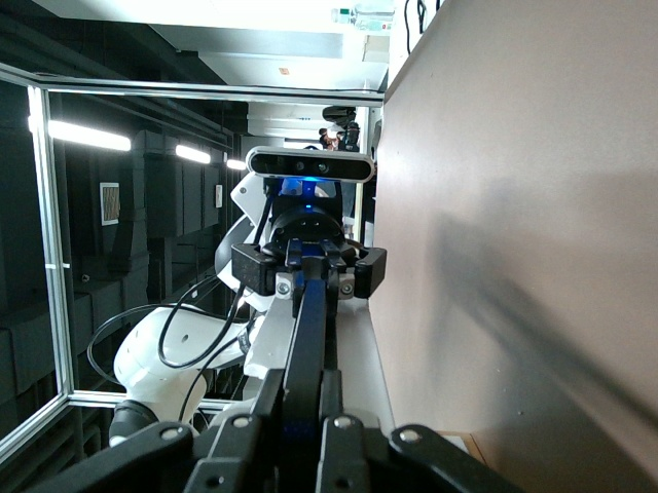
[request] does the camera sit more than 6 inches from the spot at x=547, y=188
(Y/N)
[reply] Y
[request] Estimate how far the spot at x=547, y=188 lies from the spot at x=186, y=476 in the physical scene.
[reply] Approx. 11.3 inches
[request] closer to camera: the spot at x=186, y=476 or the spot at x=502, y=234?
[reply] The spot at x=186, y=476
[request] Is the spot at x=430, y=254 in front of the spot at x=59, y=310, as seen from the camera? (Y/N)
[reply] Y
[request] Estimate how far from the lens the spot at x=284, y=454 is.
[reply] Approx. 4.8 inches
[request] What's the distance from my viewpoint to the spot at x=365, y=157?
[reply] Approx. 13.1 inches
